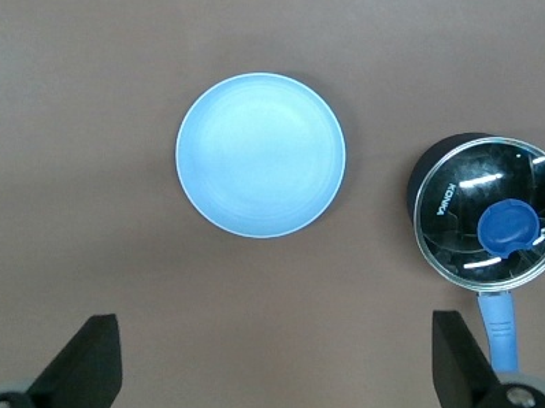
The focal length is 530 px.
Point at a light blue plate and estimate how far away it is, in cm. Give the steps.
Location: (260, 141)
Opposite edges: (181, 128), (340, 181)
Size in pixels = sqrt((340 - 181)**2 + (181 - 128)**2) = 168 px
Real size ~ 19.8 cm
Distance = focal length * real size / size in pixels = 530 * 19.8 / 168 = 62.5 cm
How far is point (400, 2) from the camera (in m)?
0.63
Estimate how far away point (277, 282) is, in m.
0.68
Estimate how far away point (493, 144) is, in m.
0.59
